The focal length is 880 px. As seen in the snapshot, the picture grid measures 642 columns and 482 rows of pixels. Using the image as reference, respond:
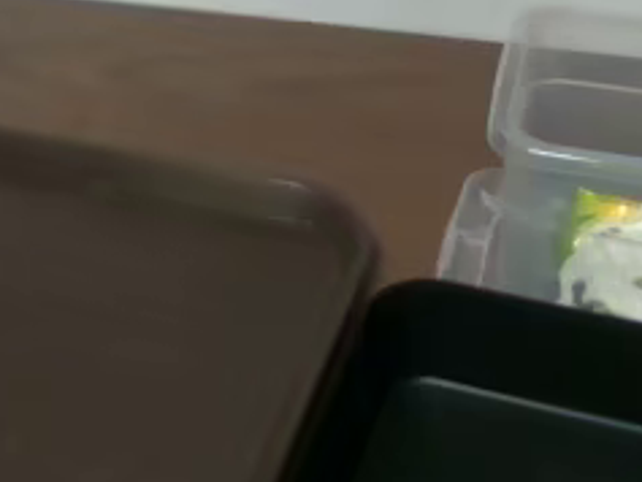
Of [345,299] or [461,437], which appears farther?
[345,299]

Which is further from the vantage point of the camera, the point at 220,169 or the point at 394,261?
the point at 220,169

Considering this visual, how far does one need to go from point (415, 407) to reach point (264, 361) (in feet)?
0.200

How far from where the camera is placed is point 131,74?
1.789ft

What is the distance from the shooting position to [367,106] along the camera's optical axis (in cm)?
51.8

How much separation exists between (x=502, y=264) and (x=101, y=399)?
0.173 m

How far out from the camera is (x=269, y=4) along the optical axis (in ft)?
2.037

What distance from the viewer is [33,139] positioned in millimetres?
452

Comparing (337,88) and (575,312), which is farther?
(337,88)

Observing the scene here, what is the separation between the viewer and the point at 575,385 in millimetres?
321

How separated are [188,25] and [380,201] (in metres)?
0.247

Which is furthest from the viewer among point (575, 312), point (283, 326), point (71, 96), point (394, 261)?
point (71, 96)

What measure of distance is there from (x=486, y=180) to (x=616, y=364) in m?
0.147

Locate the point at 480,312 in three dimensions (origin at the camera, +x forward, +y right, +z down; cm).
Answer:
(32.0, 5.9, 2.6)

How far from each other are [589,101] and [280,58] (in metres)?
0.242

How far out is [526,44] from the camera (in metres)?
0.364

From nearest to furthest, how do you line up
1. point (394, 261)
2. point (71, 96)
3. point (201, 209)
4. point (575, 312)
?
point (575, 312)
point (394, 261)
point (201, 209)
point (71, 96)

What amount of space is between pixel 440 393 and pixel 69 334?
0.146 metres

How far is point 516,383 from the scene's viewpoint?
0.329 m

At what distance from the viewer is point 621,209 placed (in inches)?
14.43

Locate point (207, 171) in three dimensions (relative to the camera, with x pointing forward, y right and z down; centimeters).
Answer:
(42.9, -5.4, -3.4)

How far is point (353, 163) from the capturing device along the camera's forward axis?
467mm

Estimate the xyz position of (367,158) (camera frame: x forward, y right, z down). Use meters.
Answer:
(0.469, 0.026, -0.045)
